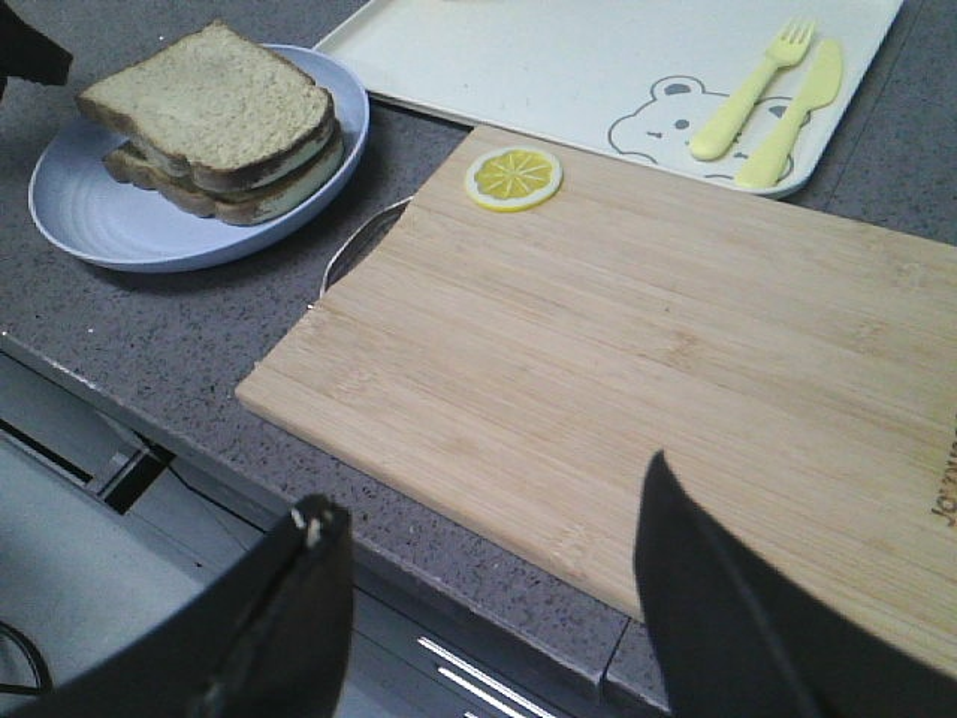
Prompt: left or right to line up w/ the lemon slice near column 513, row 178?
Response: right

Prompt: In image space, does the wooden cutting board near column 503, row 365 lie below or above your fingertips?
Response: above

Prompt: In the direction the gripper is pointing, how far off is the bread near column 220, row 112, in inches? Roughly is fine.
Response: 15in

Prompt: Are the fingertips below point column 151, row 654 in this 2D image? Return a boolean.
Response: false

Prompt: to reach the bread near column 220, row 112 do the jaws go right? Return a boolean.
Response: false

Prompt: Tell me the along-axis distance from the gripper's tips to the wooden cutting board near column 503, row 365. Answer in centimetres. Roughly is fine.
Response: 23cm

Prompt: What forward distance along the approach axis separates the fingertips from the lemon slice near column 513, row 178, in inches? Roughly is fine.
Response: 14in

